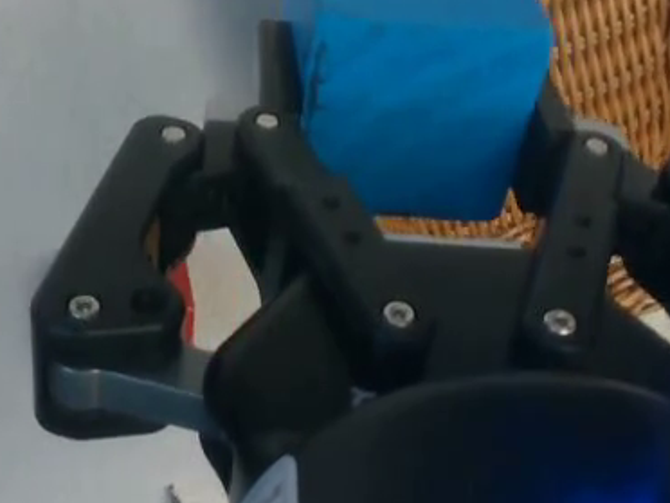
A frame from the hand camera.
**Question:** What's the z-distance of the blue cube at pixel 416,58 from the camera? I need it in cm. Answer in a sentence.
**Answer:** From the lens, the blue cube at pixel 416,58 is about 18.7 cm away.

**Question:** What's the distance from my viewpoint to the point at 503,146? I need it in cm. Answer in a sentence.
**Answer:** From where the picture was taken, the point at 503,146 is about 20.0 cm away.

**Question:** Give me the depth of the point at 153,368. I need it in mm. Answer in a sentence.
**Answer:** The z-distance from the camera to the point at 153,368 is 148 mm.

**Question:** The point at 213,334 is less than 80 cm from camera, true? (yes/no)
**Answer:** yes

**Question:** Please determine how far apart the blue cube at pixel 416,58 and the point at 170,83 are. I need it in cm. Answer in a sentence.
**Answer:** The point at 170,83 lies at a distance from the blue cube at pixel 416,58 of about 27.2 cm.

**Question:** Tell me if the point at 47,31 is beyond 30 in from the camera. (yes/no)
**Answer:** no

